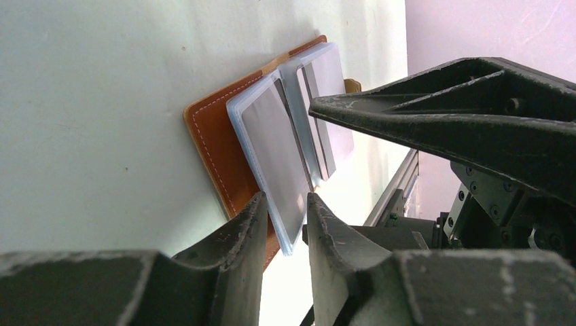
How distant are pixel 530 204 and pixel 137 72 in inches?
6.41

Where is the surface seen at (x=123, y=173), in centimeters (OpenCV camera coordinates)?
(-6.1, 0.3, 10.6)

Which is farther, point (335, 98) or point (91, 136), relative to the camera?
point (335, 98)

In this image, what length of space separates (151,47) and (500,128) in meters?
0.13

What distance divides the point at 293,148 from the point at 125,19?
112 millimetres

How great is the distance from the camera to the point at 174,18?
0.402 ft

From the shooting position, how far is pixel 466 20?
0.53 metres

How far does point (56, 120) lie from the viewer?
0.09 metres

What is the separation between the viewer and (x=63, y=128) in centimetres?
9.0

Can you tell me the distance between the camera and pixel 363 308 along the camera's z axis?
0.159ft

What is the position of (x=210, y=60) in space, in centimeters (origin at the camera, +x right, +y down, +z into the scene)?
(-3.8, -5.0, 14.0)

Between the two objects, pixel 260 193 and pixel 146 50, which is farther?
pixel 260 193

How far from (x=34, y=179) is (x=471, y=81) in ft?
0.52

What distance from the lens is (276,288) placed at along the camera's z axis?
19.4 cm

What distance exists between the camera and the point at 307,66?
0.620 feet

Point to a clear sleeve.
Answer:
[272,149]

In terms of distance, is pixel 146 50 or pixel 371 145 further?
pixel 371 145

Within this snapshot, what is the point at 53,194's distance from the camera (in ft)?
0.29
